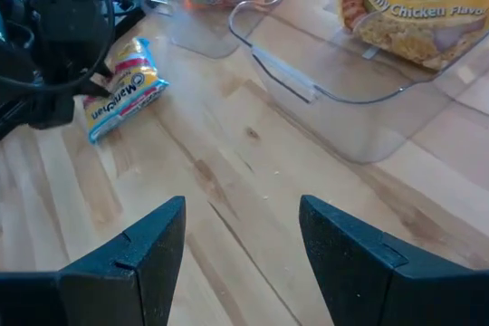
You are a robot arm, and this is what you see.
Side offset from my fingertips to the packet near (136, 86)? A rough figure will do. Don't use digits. Left one hundred twenty-seven millimetres.
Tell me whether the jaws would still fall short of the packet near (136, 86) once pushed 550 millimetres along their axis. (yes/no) No.
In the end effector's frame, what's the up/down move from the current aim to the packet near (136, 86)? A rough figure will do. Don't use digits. Up twelve millimetres.
